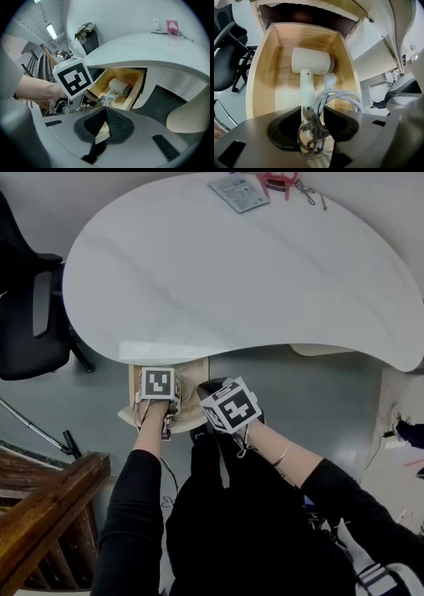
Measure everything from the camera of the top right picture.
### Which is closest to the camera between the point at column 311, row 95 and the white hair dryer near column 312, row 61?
The point at column 311, row 95.

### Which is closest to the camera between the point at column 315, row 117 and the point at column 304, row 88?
The point at column 315, row 117.

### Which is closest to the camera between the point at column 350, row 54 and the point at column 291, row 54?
The point at column 350, row 54.

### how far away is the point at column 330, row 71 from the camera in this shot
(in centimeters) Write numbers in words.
Seventeen centimetres.

